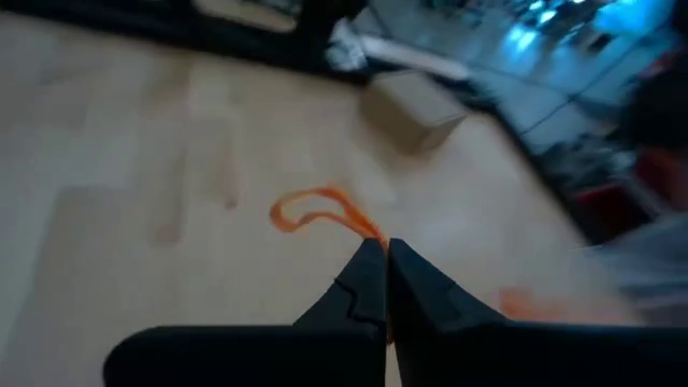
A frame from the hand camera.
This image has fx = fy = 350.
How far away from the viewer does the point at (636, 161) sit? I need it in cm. 106.1
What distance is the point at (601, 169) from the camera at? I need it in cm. 120.2
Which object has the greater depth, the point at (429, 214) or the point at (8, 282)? point at (429, 214)
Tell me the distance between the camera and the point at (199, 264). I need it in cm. 26.2
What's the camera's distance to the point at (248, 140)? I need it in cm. 36.8
